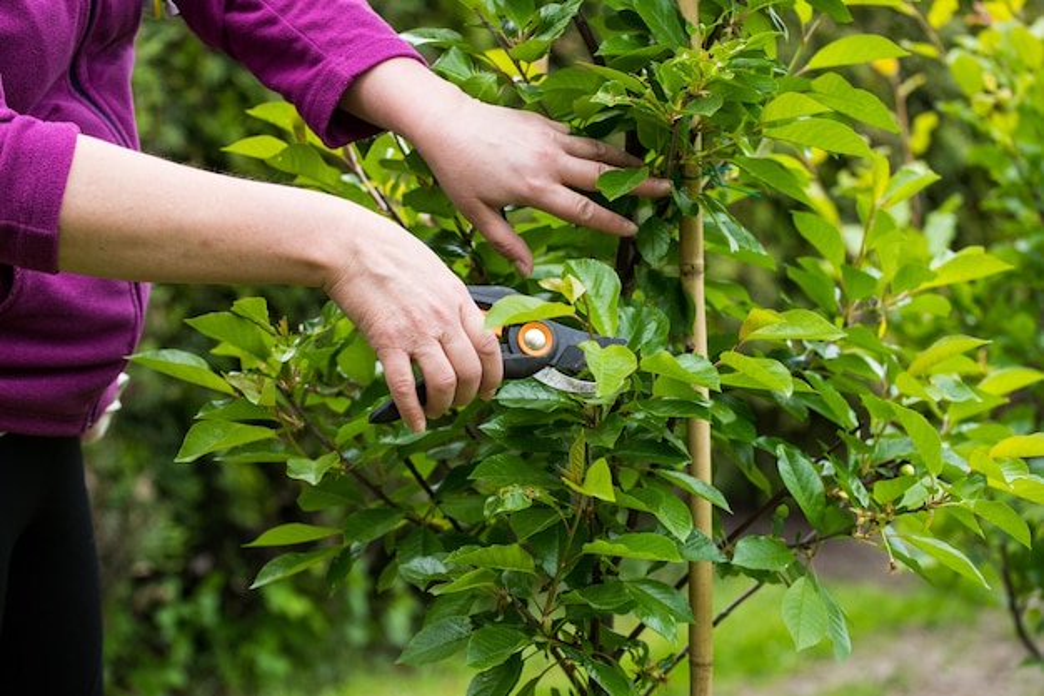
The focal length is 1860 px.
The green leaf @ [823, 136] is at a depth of 138 cm.
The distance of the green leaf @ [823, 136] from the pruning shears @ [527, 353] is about 29 cm.
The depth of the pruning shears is 128 cm.
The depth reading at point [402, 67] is 140 cm.
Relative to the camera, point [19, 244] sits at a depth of 117 cm.
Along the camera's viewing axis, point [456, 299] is 122 cm out.
